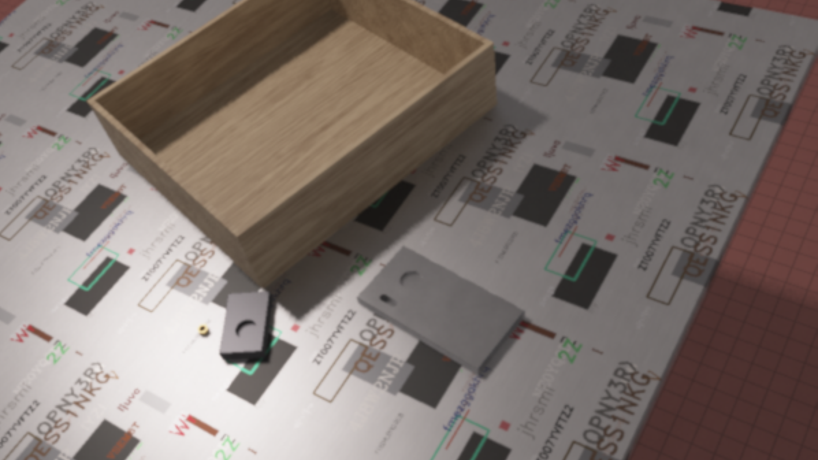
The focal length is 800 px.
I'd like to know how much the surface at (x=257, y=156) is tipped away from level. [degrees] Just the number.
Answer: 0
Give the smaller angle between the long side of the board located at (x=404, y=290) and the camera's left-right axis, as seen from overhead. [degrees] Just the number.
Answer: 38
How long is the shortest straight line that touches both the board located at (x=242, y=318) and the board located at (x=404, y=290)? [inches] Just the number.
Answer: 3
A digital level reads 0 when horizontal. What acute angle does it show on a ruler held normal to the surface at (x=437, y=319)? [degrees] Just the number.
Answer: 90
